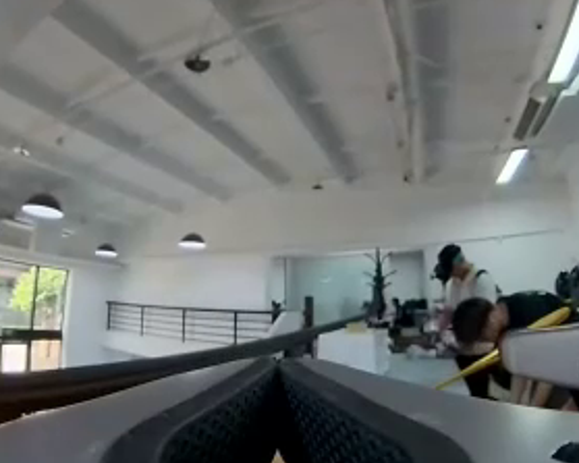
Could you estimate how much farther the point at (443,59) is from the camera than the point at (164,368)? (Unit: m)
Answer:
1.72
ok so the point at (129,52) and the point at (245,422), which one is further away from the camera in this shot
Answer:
point at (129,52)
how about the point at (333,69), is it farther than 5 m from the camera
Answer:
No
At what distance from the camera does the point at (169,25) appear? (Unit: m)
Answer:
2.18
